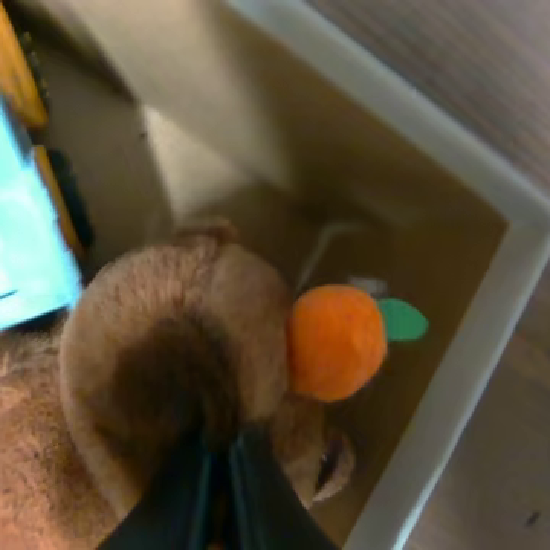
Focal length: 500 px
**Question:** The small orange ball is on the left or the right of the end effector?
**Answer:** Right, I think.

